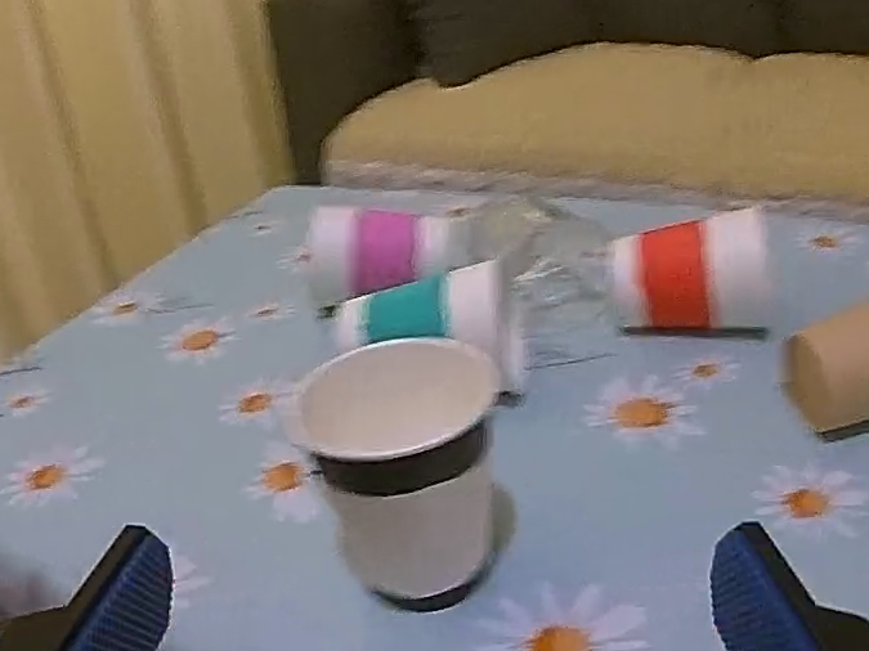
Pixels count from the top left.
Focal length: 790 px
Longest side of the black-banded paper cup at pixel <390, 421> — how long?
10.1 cm

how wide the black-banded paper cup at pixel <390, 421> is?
6.1 cm

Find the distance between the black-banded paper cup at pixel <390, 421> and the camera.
27.9 cm

